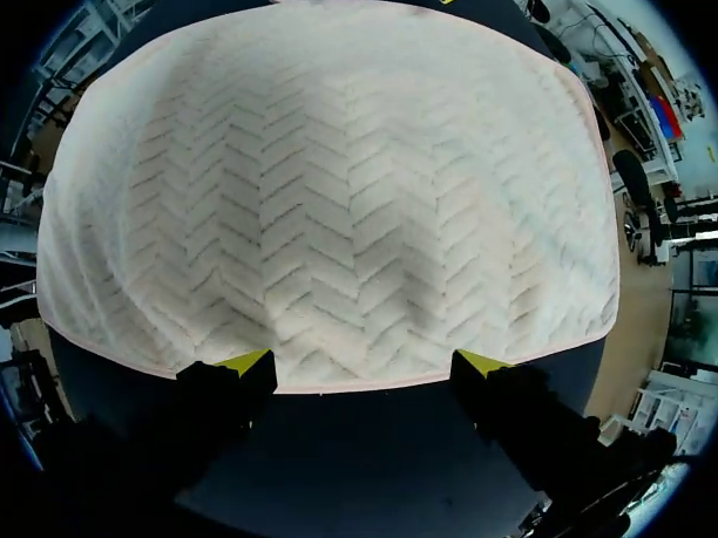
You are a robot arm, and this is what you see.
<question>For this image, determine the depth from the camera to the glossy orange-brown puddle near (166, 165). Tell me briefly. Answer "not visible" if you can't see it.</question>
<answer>not visible</answer>
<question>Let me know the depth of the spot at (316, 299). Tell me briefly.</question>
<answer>Depth: 13.7 centimeters.</answer>
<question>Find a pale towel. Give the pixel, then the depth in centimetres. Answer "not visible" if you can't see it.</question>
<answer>(338, 190), 14.1 centimeters</answer>
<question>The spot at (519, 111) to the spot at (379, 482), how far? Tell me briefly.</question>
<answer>Roughly 33.7 centimeters in a straight line.</answer>
